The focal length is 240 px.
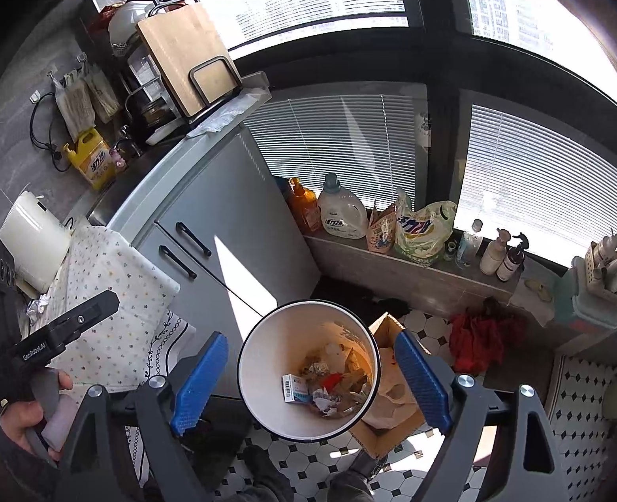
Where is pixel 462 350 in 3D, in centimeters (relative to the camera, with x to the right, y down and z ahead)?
(55.5, 34.9, 68.8)

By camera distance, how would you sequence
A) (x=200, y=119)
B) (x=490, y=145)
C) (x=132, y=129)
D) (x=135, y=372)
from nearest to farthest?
(x=135, y=372) → (x=490, y=145) → (x=200, y=119) → (x=132, y=129)

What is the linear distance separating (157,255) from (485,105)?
76.9 centimetres

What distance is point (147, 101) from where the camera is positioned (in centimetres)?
58.6

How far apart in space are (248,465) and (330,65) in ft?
4.81

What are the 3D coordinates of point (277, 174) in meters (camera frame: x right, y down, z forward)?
(-0.122, -0.299, 0.912)

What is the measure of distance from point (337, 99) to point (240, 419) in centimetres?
119.6

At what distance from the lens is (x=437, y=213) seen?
577mm

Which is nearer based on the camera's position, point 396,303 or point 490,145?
point 490,145

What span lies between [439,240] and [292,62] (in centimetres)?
63.2

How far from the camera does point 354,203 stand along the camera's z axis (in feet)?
2.49

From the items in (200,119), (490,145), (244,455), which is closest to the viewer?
(490,145)

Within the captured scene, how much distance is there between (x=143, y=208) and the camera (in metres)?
0.37

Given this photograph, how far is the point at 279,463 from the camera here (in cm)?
76.0

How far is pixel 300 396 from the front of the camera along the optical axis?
47.5 cm

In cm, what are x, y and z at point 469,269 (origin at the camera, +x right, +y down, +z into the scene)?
(52.6, 5.3, 66.5)

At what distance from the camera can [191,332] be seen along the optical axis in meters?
0.52

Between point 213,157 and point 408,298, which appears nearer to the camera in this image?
point 213,157

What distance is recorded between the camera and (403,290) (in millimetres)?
923

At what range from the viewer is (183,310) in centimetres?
51.6

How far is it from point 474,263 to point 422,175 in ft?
1.14

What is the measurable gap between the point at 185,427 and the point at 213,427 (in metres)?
0.89

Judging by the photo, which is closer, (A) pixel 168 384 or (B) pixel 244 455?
(A) pixel 168 384
